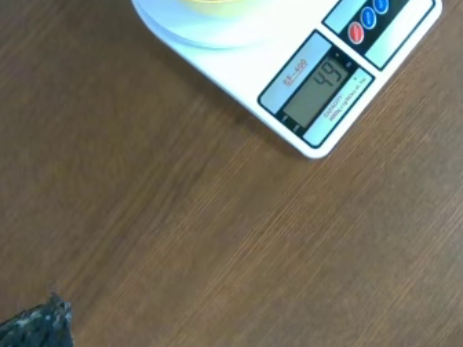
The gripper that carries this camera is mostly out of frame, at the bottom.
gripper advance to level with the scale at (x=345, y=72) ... 247 mm
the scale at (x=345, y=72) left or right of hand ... Right
